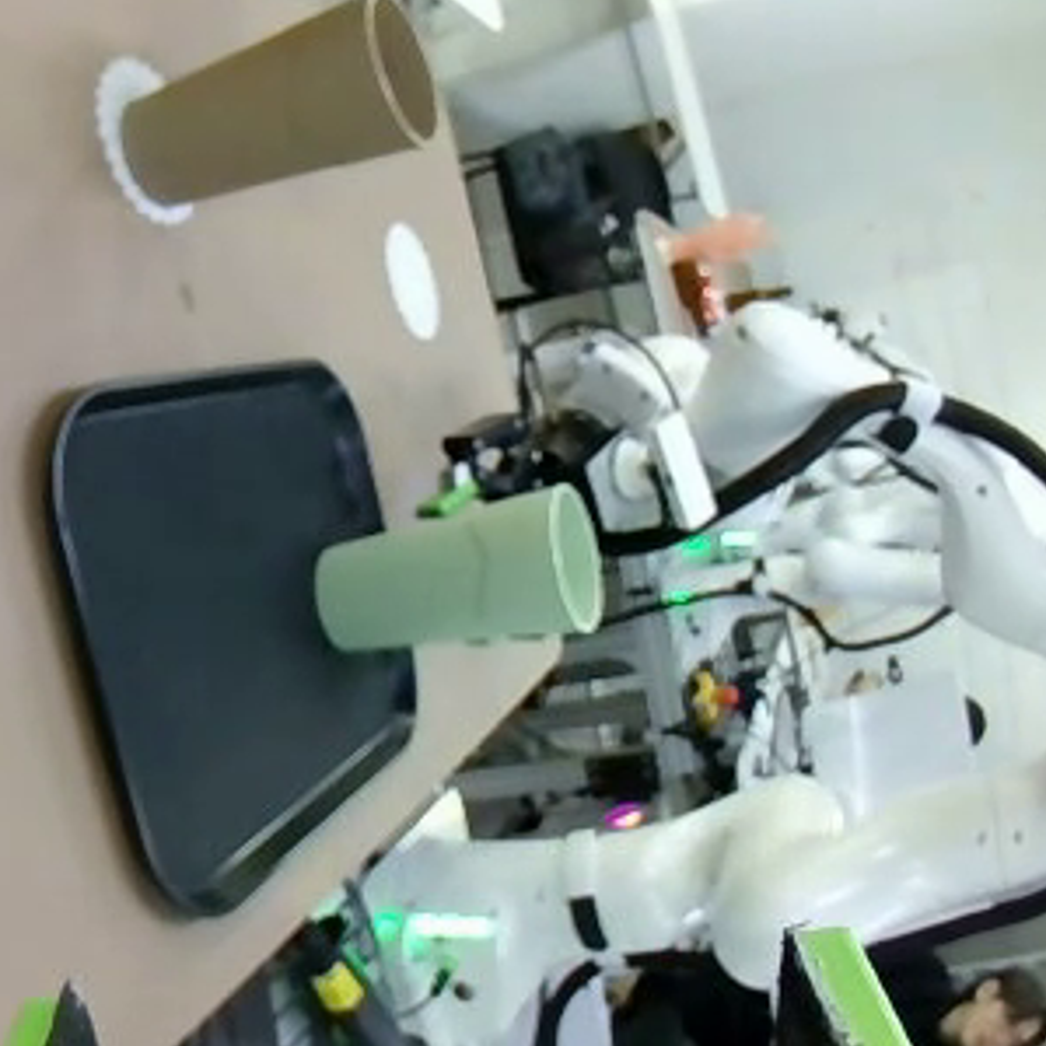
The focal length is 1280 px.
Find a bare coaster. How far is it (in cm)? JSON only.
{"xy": [411, 281], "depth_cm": 102.4}
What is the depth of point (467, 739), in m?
0.967
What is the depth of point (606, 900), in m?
1.053
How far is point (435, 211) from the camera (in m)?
1.121
